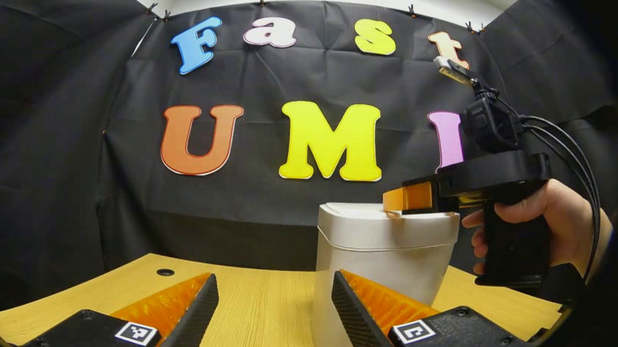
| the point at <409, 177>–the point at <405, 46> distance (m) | 0.648 |
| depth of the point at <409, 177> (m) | 0.749 |
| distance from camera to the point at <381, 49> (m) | 0.830 |
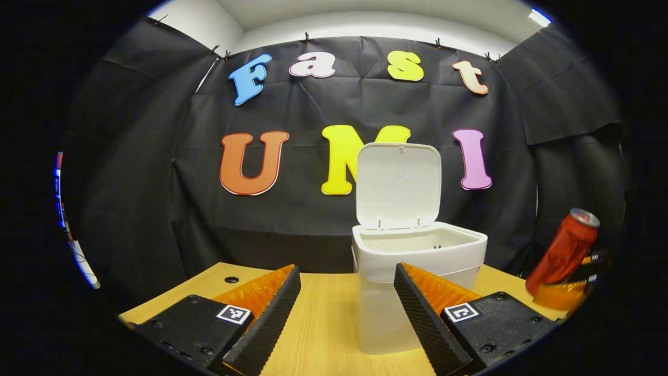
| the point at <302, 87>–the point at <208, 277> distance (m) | 0.913 |
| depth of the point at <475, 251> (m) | 0.177 |
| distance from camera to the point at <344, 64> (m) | 0.730 |
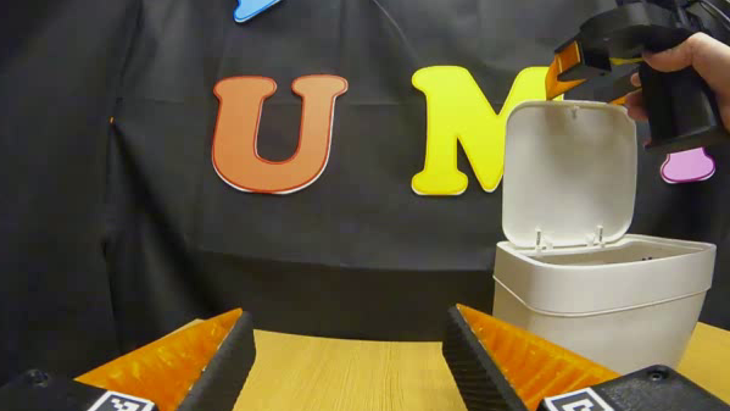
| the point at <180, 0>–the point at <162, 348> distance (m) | 1.004 |
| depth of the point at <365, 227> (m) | 0.712 |
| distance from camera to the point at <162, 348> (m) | 0.112 |
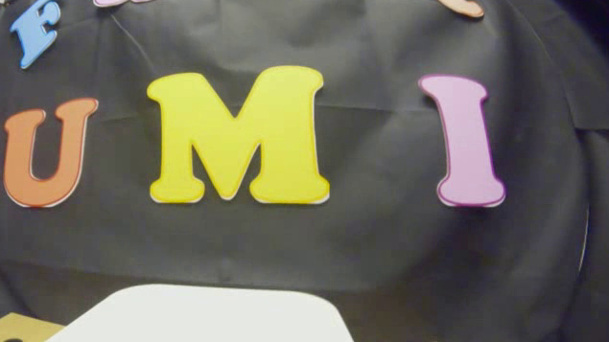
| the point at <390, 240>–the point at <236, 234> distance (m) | 0.295 |
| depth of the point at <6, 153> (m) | 0.522 |
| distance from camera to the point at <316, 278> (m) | 0.540 |
